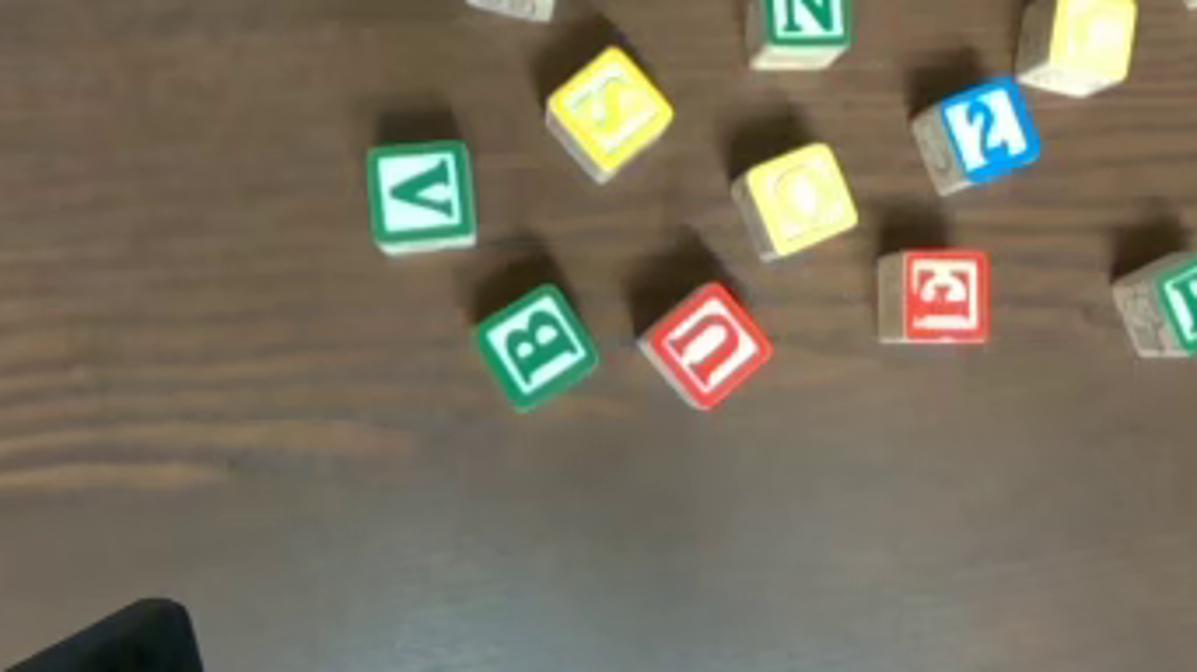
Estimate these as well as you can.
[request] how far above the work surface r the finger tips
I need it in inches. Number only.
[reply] 11.5
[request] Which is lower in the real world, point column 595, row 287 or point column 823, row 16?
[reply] point column 595, row 287
